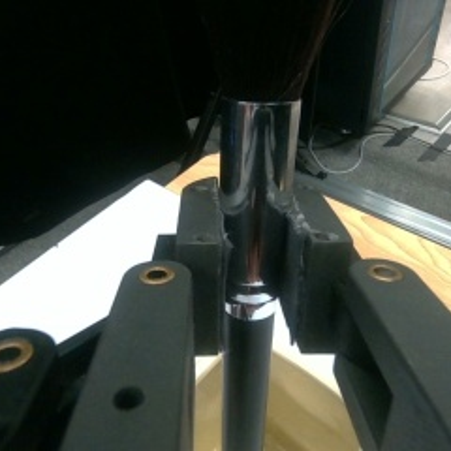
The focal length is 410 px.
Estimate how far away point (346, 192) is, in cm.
138.9
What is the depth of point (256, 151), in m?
0.089
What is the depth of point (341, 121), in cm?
158.3
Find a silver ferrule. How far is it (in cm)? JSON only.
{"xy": [258, 124], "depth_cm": 8.7}
